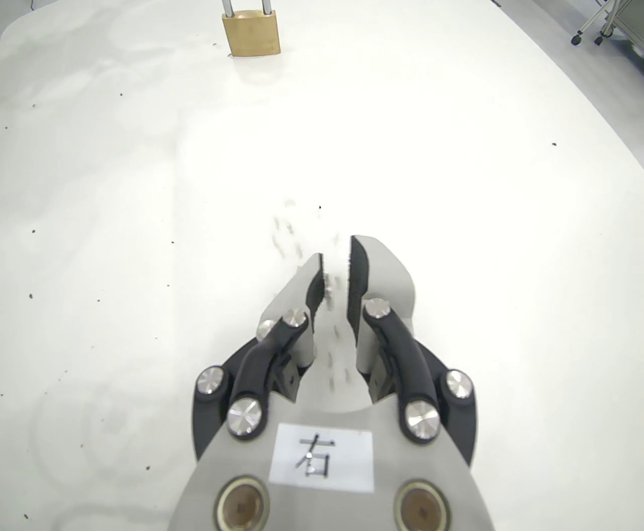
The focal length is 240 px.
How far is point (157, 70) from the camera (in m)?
0.211
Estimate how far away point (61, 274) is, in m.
0.148
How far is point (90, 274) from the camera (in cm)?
14.9
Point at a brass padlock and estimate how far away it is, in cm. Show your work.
Location: (250, 33)
Edge pixels: (224, 29), (277, 26)
Apparent size = sqrt((277 - 224)^2 + (29 - 26)^2) = 53 px
Actual size: about 4.6 cm
Depth = focal length * actual size / apparent size = 240 * 4.6 / 53 = 20.8 cm
